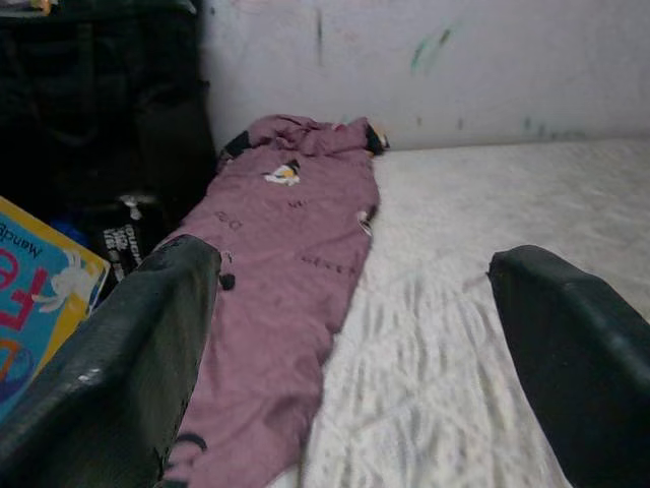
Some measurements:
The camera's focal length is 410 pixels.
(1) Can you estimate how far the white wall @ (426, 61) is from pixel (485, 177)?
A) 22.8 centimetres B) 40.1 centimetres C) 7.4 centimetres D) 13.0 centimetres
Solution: B
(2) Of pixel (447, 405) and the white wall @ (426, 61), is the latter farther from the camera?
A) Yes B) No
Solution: A
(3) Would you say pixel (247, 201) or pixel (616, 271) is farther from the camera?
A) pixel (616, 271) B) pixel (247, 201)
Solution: B
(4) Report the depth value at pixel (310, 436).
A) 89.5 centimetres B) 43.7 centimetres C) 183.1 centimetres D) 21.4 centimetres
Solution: B
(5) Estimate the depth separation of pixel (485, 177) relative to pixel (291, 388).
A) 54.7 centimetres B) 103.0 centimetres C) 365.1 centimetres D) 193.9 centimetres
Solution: A
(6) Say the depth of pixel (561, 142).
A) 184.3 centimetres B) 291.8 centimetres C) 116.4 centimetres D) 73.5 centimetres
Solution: C
